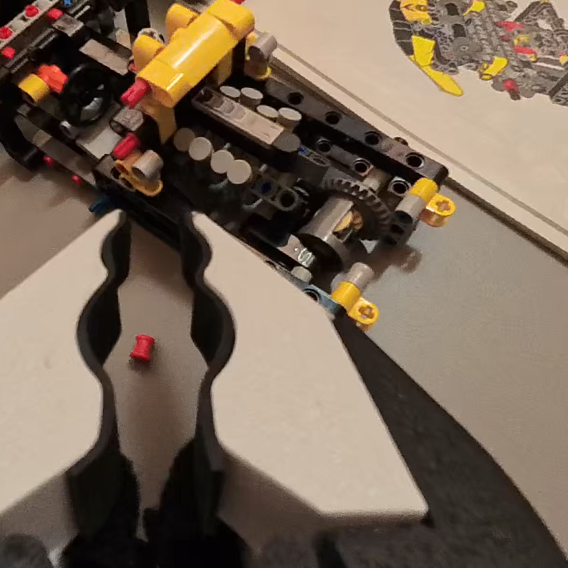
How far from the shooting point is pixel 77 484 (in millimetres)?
64

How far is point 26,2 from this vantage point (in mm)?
222

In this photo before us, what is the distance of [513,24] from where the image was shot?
25.9 centimetres

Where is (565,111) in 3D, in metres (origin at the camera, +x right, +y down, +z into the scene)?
(0.106, -0.069, 0.240)

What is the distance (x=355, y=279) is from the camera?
173mm

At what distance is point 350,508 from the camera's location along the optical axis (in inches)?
2.70

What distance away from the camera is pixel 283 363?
88 millimetres

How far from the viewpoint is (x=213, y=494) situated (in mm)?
75

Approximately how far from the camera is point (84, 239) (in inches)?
4.34

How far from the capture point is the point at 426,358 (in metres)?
0.191
